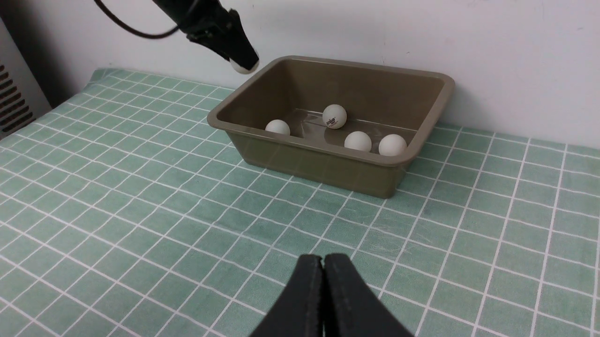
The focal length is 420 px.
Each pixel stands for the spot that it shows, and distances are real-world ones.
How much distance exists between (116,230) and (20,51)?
945 millimetres

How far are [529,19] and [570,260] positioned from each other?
0.306 m

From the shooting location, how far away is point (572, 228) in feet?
1.649

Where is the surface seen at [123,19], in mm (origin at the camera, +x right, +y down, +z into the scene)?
(-403, -339, 926)

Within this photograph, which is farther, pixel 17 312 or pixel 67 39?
pixel 67 39

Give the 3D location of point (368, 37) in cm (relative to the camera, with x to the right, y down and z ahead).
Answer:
(9.3, -22.0, 67.5)

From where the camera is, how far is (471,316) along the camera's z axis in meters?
0.429

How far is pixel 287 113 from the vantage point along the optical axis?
30.35 inches

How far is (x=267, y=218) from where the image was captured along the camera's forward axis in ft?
1.874

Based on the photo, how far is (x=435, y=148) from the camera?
652 millimetres

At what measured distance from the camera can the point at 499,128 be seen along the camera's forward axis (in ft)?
2.181

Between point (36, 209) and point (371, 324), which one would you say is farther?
point (36, 209)

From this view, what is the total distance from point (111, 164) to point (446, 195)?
53.5 cm

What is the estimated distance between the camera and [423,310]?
0.441 meters

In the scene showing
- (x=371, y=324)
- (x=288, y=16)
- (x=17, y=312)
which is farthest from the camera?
(x=288, y=16)

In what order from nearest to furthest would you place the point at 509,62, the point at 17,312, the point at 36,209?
the point at 17,312 < the point at 509,62 < the point at 36,209

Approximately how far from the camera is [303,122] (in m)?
0.748

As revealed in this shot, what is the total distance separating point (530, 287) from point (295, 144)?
314 millimetres

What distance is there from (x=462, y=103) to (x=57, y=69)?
3.538 feet

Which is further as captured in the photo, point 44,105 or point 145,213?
point 44,105

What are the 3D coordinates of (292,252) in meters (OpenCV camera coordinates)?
(-0.020, 0.093, 0.520)

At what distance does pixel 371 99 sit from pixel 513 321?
40.0 centimetres

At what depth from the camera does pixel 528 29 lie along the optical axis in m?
0.557
